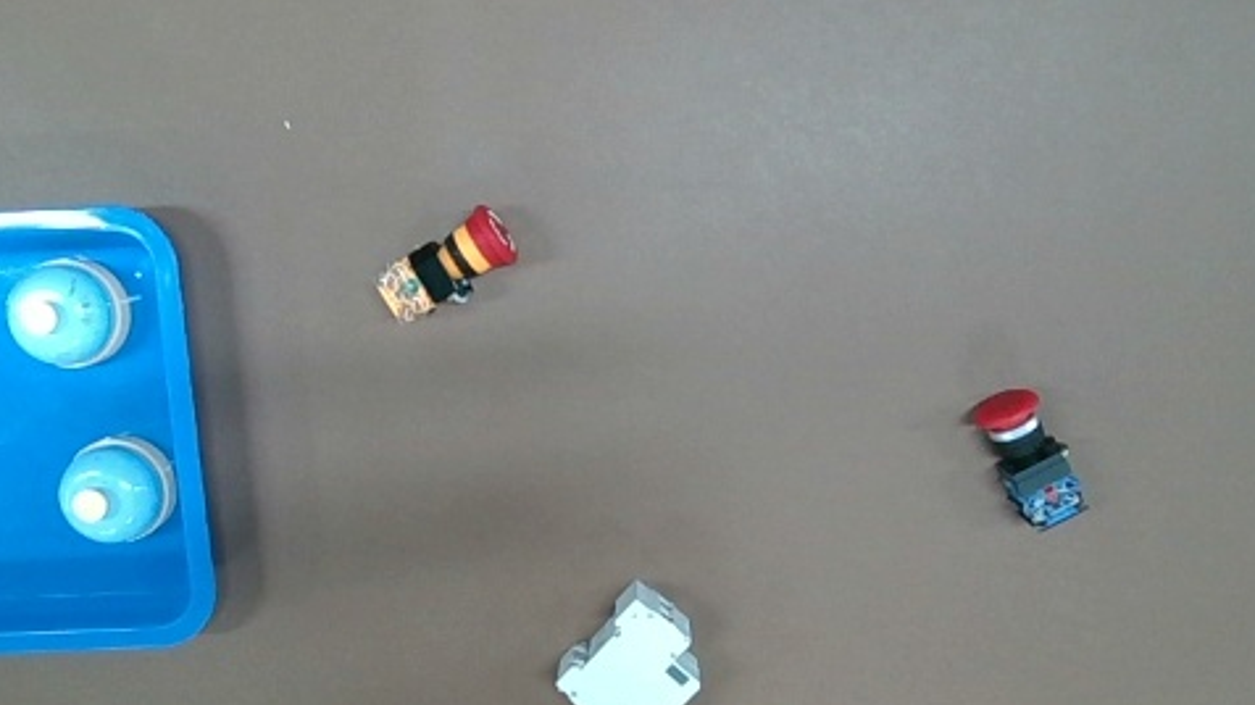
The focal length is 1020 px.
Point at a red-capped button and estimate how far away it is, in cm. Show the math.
Location: (1011, 409)
Edges: (979, 425), (1038, 395)
Size in pixels = √((1038 − 979)² + (425 − 395)²) = 66 px
Actual size ≈ 3.7 cm
Distance = focal length × actual size / size in pixels = 1020 × 3.7 / 66 = 57.2 cm
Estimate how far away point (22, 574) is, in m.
0.64
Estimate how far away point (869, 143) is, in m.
0.58
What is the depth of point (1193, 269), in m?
0.59
